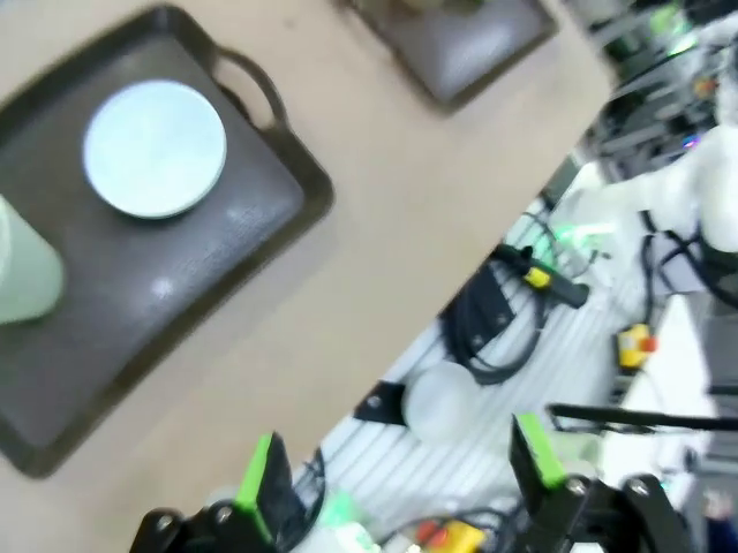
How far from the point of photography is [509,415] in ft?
2.23

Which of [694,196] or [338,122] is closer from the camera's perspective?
[338,122]

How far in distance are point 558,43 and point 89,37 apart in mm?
719

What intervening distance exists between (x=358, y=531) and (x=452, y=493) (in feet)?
0.61

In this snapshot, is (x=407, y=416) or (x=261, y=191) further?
(x=407, y=416)

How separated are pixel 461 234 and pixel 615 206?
0.42 metres

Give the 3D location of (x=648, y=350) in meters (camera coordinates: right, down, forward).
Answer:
(0.619, 0.150, 0.776)

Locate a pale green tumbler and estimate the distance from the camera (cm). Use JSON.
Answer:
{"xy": [22, 271], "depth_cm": 18.1}

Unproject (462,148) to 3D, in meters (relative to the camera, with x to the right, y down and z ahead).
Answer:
(0.114, -0.163, 0.482)

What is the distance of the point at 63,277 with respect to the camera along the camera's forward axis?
28.5 centimetres

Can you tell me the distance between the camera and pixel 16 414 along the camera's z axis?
0.825 ft

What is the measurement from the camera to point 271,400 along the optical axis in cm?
36.2

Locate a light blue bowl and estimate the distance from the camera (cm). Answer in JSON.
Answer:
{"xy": [156, 148], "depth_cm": 28.0}

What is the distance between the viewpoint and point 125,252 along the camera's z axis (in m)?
0.31

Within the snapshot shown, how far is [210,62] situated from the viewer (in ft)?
1.13

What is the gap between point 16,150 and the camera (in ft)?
0.87

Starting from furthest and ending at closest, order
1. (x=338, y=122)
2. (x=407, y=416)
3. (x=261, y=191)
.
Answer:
1. (x=407, y=416)
2. (x=338, y=122)
3. (x=261, y=191)

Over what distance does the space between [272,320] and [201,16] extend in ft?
1.07

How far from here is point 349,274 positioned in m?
0.41
